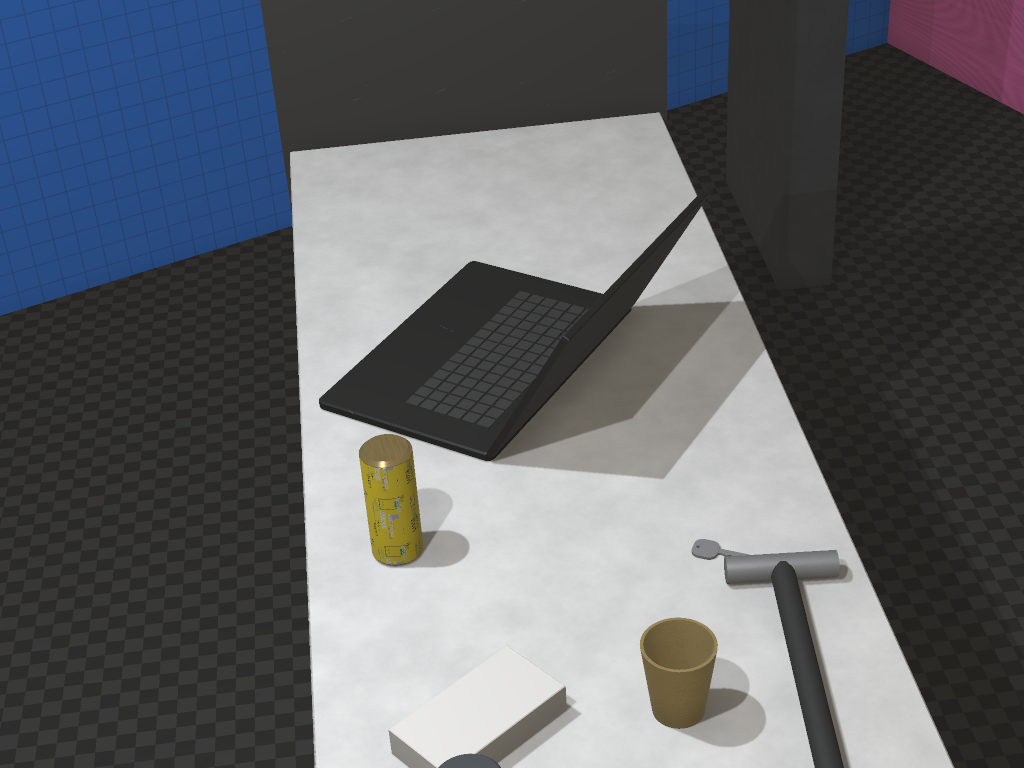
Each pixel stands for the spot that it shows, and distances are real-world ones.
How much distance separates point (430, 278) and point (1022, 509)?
4.860 ft

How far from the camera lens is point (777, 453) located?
1845mm

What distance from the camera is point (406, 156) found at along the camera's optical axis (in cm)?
246.1

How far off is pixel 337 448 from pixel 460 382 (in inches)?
6.68

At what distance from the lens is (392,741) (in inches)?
59.32

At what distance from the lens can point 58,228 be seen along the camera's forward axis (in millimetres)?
3874

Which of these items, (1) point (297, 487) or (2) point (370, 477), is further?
(1) point (297, 487)

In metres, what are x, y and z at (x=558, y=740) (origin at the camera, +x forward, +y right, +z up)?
(1.523, 0.042, -0.320)

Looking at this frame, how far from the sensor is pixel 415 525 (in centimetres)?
171.0

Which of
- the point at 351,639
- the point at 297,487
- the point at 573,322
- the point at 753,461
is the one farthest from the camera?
the point at 297,487

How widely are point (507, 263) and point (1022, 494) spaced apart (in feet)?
4.689

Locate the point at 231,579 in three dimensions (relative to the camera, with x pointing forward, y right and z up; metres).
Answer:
(3.116, -0.515, -0.359)

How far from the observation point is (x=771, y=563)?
1.663 metres

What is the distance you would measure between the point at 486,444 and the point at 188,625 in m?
1.329

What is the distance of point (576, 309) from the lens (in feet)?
6.819

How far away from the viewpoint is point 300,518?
3.249 metres

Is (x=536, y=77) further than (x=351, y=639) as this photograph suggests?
Yes

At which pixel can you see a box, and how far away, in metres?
(481, 713), 1.511 metres

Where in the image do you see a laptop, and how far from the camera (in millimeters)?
(490,351), 2016 millimeters
